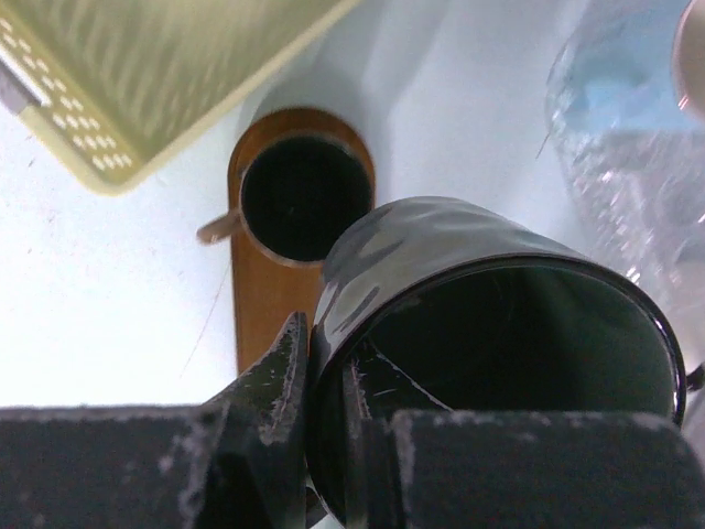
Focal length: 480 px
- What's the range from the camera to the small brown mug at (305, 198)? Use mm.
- 273 mm
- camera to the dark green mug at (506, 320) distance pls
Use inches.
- 7.1 in
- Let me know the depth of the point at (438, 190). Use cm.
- 36.4 cm
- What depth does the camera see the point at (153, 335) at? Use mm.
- 353 mm
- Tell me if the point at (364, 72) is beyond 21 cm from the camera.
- Yes
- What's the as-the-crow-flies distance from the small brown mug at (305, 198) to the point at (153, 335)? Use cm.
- 17.5 cm
